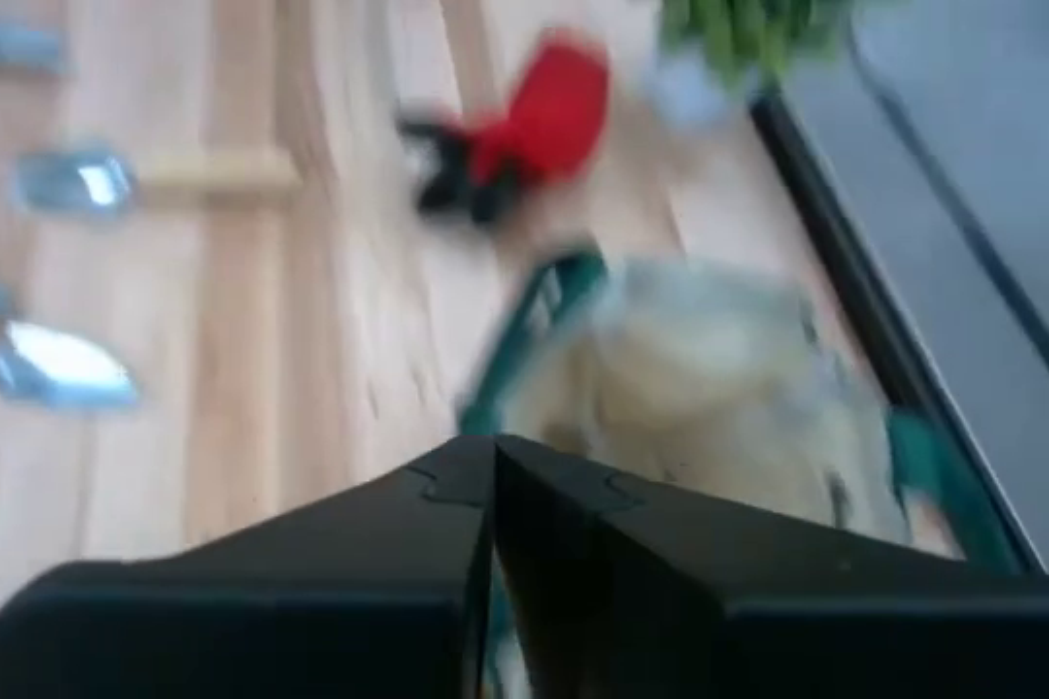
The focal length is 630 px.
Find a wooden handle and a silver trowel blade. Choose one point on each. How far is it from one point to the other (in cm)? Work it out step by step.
Wooden handle: at (230, 171), depth ≈ 39.6 cm
Silver trowel blade: at (49, 367), depth ≈ 32.1 cm
Difference across the image ≈ 13.9 cm
Depth difference = 39.6 − 32.1 = 7.5 cm
Distance = √(difference across the image² + depth difference²) = √(13.9² + 7.5²) = 15.8 cm
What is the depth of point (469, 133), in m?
0.36
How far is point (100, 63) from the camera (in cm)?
42.6
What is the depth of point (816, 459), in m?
0.22
